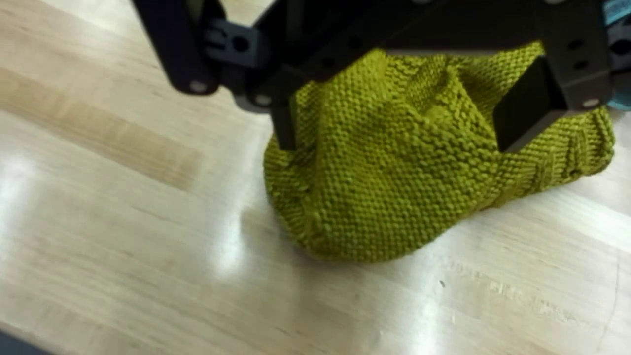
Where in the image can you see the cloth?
[389, 196]

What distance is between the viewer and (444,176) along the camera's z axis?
0.163 meters
